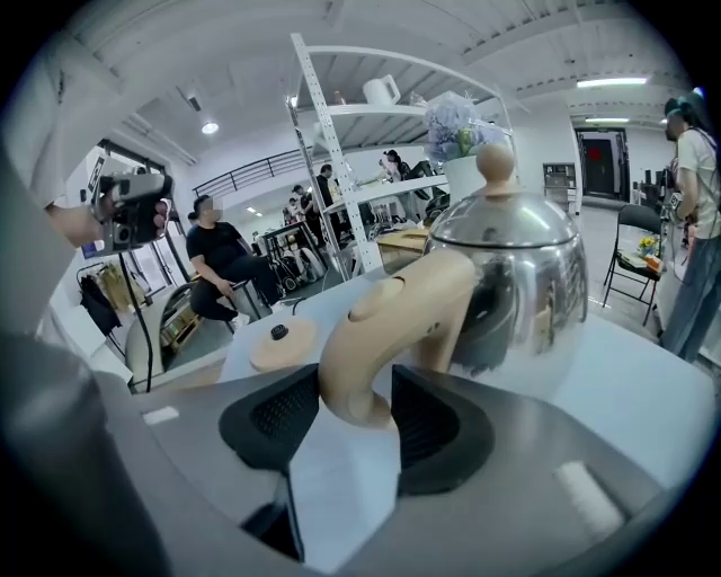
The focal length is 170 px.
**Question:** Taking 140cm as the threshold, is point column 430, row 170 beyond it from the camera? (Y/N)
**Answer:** N

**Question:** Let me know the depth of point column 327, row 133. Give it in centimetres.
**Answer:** 59.5cm

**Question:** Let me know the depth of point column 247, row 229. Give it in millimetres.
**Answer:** 5633mm

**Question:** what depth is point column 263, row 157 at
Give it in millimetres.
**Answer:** 5000mm

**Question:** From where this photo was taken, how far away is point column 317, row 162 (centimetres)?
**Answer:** 558.0cm

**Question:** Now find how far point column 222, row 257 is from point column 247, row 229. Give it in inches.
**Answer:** 216.8in

